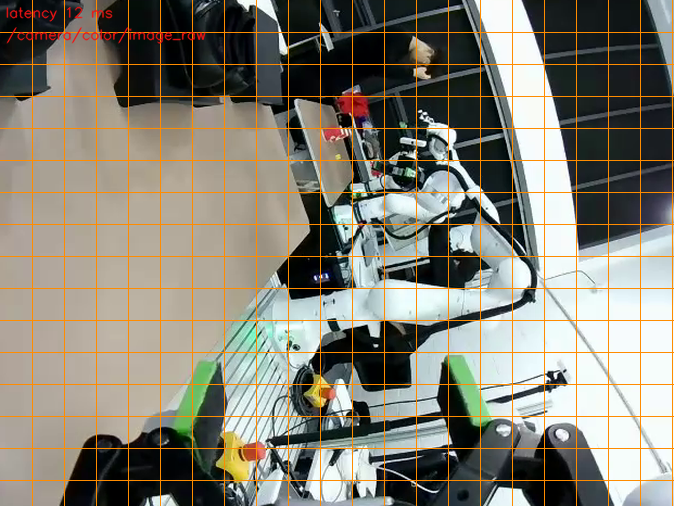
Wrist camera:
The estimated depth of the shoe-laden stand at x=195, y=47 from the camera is 0.46m.
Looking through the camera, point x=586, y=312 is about 3.30m away.
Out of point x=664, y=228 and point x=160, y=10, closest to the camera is point x=160, y=10.
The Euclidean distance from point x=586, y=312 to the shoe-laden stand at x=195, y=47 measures 3.99m.
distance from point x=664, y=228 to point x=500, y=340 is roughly 2.85m
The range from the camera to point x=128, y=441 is 0.35m.
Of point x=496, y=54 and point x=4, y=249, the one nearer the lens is point x=4, y=249.
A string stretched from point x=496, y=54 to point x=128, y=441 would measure 4.53m.
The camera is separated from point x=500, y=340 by 3.49m.
